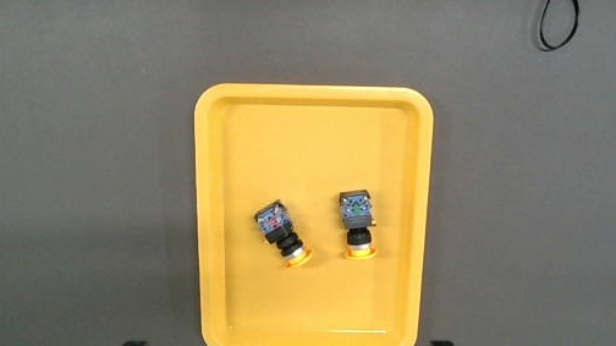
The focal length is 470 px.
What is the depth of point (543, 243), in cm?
58.2
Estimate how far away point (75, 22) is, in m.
0.53
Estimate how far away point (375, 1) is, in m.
0.52
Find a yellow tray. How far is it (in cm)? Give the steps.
Position in the image: (308, 128)
Edge pixels: (197, 220), (425, 225)
Size in the image = sqrt((425 - 197)^2 + (225 - 220)^2) = 228 px
Real size ≈ 26.8 cm
Depth = focal length * real size / size in the image = 470 * 26.8 / 228 = 55.2 cm
